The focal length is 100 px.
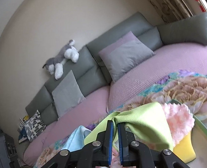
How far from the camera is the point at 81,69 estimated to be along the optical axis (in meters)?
1.126

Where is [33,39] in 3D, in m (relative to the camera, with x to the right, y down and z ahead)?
(-1.138, -0.748, 1.314)

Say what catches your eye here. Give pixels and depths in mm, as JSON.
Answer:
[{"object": "green cloth", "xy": [146, 120], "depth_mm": 103}]

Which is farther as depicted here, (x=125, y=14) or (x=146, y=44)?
(x=125, y=14)

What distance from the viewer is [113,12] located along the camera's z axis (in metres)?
1.163

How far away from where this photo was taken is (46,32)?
1282mm

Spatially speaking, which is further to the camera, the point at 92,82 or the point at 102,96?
the point at 92,82

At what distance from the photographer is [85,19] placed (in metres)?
1.216

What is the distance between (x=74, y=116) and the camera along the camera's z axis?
73.6 centimetres

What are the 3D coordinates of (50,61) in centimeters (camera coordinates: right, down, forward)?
(-72.8, -31.7, 127.2)

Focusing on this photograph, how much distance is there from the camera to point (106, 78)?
1053mm

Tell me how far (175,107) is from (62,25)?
1.582 meters

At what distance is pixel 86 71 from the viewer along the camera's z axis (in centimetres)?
112.3

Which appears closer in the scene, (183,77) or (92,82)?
(183,77)

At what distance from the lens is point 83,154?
0.060m

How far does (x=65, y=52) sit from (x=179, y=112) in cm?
122.4

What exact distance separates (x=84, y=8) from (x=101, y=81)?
3.570ft

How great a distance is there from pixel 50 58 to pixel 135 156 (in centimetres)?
150.3
